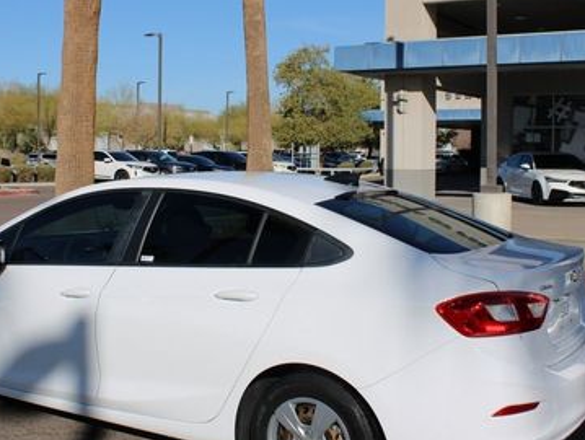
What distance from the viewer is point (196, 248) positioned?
186 inches

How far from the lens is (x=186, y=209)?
15.9 ft

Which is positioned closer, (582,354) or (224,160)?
(582,354)

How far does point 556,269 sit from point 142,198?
87.3 inches

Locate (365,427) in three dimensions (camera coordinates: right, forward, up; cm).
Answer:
(32, 404, -92)

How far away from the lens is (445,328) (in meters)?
3.97

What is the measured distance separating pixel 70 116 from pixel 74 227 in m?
5.68

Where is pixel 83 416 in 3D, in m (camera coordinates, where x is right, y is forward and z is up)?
(-1.16, 5.00, -1.09)

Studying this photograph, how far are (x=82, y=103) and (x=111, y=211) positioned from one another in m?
6.22

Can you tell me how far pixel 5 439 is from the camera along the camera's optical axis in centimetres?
520

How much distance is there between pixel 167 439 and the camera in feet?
16.9

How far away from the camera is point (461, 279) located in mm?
4091

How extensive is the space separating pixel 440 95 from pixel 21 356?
55290mm

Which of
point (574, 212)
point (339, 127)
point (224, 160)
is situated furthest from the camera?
point (339, 127)

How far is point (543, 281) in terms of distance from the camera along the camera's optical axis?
426 centimetres

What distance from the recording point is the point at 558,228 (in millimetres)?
17627

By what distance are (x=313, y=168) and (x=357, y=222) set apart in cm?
4678

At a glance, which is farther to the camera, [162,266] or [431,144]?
[431,144]

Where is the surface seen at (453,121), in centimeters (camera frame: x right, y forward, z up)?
(987, 5514, 606)

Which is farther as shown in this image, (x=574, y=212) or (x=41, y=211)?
(x=574, y=212)

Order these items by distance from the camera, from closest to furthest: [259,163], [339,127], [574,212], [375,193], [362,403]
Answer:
1. [362,403]
2. [375,193]
3. [259,163]
4. [574,212]
5. [339,127]

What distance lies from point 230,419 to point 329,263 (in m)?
0.91

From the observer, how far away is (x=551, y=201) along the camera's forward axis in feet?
80.7
